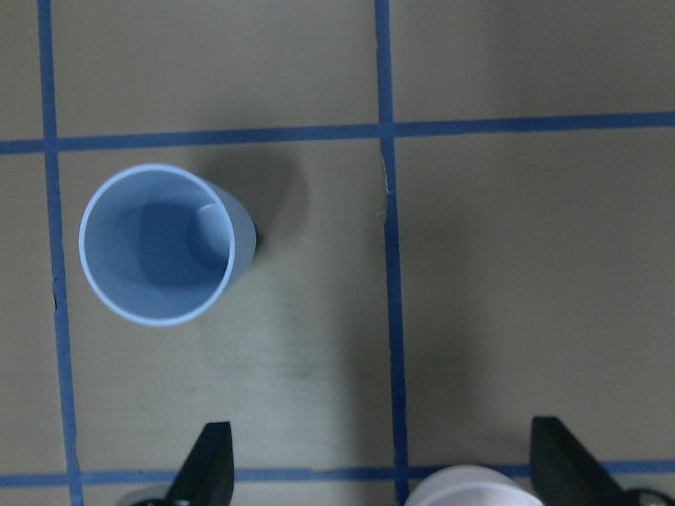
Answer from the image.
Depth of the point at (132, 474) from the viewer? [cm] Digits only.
36.1

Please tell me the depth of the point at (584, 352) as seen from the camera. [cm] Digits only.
34.3

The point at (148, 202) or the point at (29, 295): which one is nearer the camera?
point at (148, 202)

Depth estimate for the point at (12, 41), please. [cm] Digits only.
34.8

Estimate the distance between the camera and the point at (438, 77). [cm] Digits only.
33.7

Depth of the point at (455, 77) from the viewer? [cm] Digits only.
33.7

